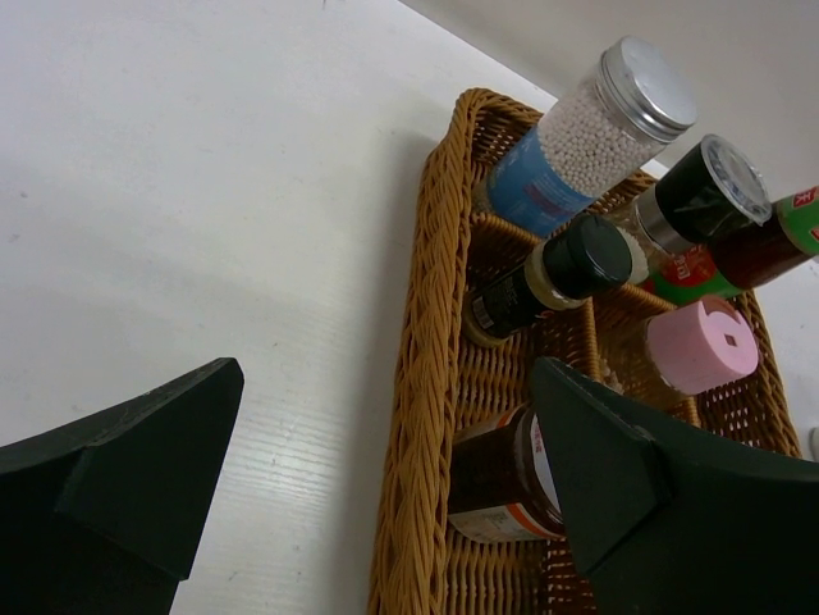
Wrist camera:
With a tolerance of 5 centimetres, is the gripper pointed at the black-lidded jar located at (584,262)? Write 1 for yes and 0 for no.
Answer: 0
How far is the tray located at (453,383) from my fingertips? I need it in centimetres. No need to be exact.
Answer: From the end effector fingertips to the tray it is 9 centimetres.
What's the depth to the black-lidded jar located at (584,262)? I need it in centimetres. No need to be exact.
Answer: The depth of the black-lidded jar located at (584,262) is 24 centimetres.
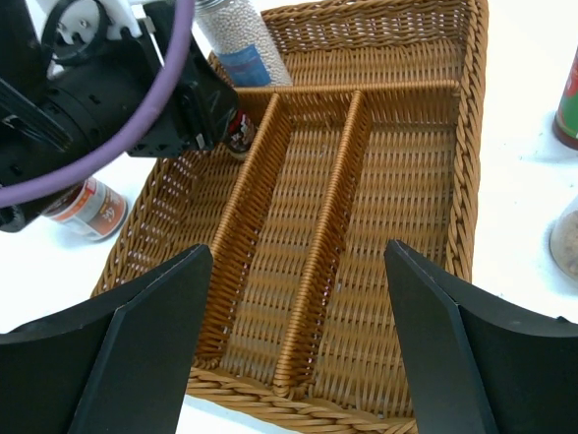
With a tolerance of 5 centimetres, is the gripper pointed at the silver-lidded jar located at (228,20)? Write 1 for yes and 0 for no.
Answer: 0
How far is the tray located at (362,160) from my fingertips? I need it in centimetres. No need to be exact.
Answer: From the end effector fingertips to the tray it is 23 centimetres.
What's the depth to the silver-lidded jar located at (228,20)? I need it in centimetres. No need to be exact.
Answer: The depth of the silver-lidded jar located at (228,20) is 34 centimetres.
